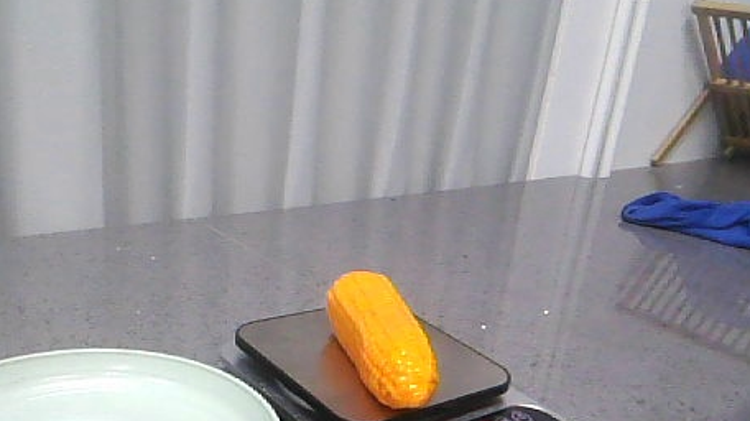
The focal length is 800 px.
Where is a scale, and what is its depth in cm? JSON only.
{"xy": [290, 357], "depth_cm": 49.2}
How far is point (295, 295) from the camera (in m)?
0.675
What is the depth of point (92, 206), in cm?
76.5
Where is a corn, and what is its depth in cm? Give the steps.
Pixel: (377, 329)
Edges: (352, 359), (417, 319)
Size in pixels = sqrt((417 - 352)^2 + (359 - 319)^2) = 76 px
Real size ≈ 4.4 cm
Distance from the camera = focal length * real size / size in pixels = 800 * 4.4 / 76 = 46.3 cm
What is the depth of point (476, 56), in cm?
97.1
